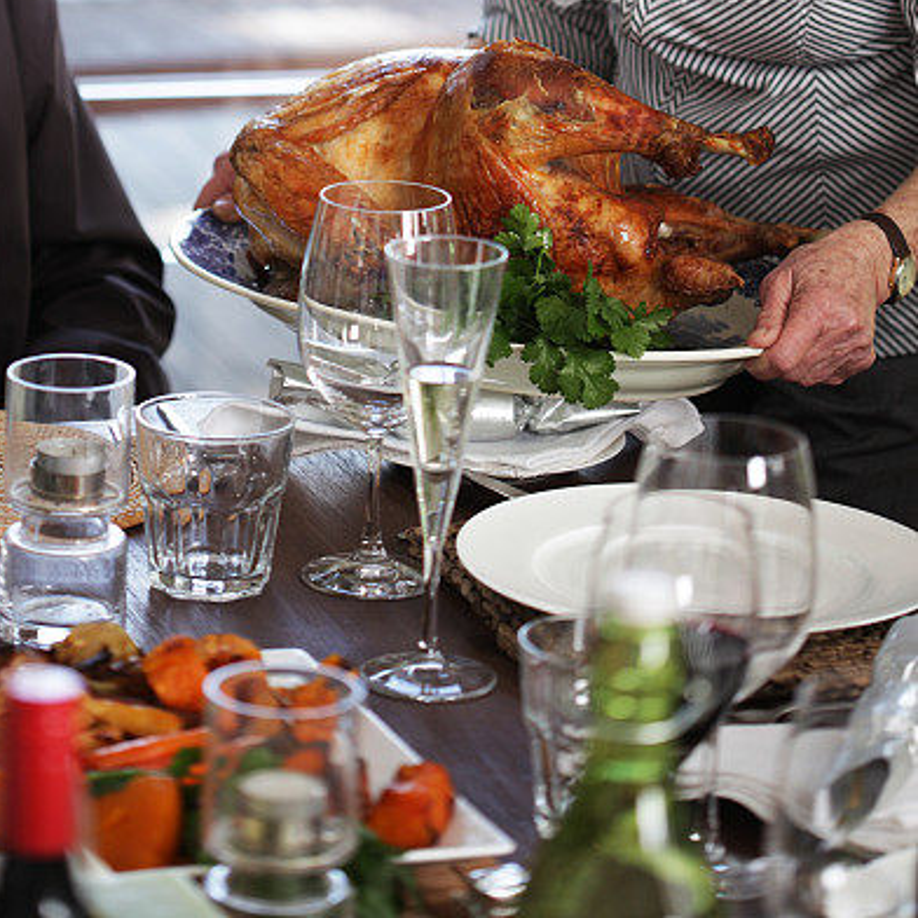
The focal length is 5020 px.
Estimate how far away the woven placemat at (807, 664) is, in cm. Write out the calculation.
Edge pixels: (397, 547), (870, 664)
Real size ≈ 24.3 cm
Size in pixels = √((870 - 397)² + (664 - 547)²) = 487 px
Depth = focal length · real size / size in pixels = 5020 · 24.3 / 487 = 250.5 cm
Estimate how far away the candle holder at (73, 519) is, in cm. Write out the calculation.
Edge pixels: (61, 354), (52, 646)
Real size ≈ 14.7 cm
Size in pixels = √((61 - 52)² + (646 - 354)²) = 292 px
Depth = focal length · real size / size in pixels = 5020 · 14.7 / 292 = 252.7 cm
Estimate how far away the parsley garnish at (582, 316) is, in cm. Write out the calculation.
Edge pixels: (503, 225), (661, 341)
Real size ≈ 10.4 cm
Size in pixels = √((661 - 503)² + (341 - 225)²) = 196 px
Depth = focal length · real size / size in pixels = 5020 · 10.4 / 196 = 266.4 cm
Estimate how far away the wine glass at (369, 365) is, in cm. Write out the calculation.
Edge pixels: (385, 180), (345, 596)
Real size ≈ 21.0 cm
Size in pixels = √((385 - 345)² + (596 - 180)²) = 418 px
Depth = focal length · real size / size in pixels = 5020 · 21.0 / 418 = 252.2 cm
